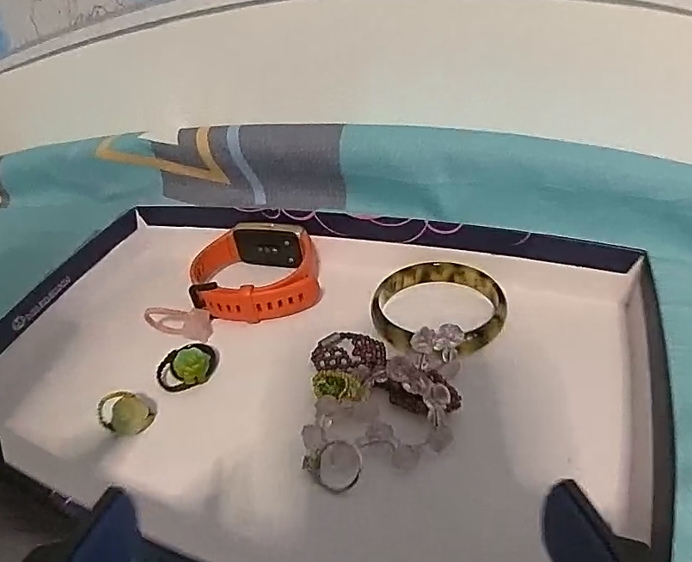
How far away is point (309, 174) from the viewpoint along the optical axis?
36.3cm

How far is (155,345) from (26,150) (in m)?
0.394

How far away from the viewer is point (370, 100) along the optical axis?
0.339 meters

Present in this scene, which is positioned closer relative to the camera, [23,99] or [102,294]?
[102,294]

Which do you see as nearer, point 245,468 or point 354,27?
point 245,468

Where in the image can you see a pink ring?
(176, 321)

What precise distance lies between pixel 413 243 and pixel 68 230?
0.292 meters

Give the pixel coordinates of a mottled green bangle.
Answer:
(443, 304)

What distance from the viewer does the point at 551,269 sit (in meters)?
0.238

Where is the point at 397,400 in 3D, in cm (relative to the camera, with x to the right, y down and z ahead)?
(2.0, 4.5, 19.7)

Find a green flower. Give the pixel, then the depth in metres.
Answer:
[186, 369], 0.213 metres

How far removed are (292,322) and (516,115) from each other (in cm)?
18.8

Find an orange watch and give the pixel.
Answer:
(258, 278)

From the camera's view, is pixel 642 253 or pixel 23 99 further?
pixel 23 99

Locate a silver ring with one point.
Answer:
(351, 468)

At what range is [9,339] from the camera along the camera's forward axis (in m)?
0.235

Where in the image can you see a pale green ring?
(126, 413)

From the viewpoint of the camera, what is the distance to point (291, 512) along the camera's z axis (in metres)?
0.164

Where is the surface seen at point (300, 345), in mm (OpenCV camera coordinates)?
(-20, 29, 234)

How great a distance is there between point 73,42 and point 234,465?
0.419 metres

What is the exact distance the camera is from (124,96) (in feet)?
1.365

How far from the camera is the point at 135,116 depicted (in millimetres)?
423

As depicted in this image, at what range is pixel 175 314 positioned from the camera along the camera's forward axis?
0.845ft
